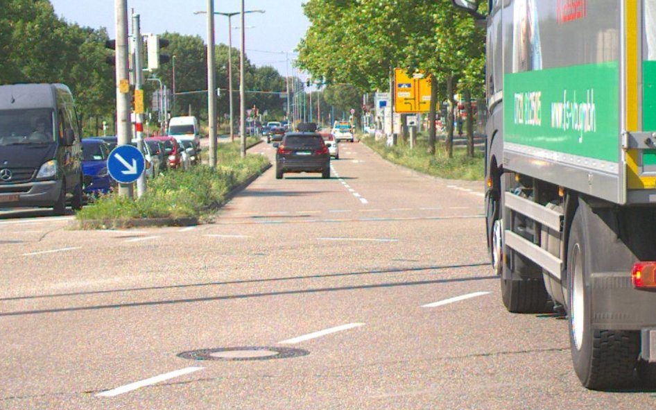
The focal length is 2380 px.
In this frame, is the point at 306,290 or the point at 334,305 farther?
the point at 306,290

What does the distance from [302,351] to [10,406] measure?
3.13 meters

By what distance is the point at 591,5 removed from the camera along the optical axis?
12.7 metres

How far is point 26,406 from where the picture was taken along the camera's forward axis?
1300 centimetres

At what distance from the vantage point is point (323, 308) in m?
18.6

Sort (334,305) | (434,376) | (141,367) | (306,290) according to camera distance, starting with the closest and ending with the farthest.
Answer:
(434,376) → (141,367) → (334,305) → (306,290)

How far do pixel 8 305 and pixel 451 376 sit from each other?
21.9ft

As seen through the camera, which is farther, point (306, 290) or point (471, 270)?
point (471, 270)

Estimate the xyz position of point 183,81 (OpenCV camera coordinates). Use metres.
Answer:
(-2.27, -1.92, 37.22)

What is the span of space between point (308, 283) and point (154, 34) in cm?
1899

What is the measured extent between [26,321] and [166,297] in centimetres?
220

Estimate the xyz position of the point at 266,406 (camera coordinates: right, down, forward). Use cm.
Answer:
(-33, 107, 1269)

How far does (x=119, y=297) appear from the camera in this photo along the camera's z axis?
2028 centimetres

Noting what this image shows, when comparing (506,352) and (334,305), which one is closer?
(506,352)

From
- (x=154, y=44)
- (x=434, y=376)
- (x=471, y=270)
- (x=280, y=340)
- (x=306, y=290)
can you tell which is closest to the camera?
(x=434, y=376)

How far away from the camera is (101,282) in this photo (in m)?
22.4

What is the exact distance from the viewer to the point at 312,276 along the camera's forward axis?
73.4 feet

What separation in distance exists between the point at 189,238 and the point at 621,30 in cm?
1986

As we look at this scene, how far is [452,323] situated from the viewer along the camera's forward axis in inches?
672

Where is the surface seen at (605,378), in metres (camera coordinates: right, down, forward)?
(1.46, 0.91, 12.53)

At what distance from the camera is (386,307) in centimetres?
1850

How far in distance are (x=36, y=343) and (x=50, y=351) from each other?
46cm

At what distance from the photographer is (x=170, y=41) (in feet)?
130
